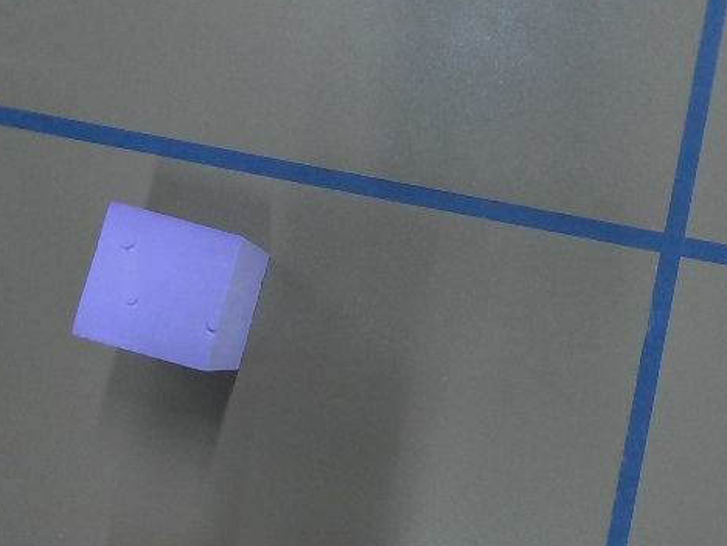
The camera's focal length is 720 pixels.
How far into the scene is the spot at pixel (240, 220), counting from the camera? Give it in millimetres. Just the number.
374
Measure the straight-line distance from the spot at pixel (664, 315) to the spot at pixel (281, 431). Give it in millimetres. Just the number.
201
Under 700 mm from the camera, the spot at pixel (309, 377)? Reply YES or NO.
YES
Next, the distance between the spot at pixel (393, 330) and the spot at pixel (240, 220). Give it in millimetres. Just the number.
98
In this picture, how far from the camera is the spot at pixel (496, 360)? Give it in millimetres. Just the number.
358
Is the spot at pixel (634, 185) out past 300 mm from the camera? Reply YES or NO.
YES
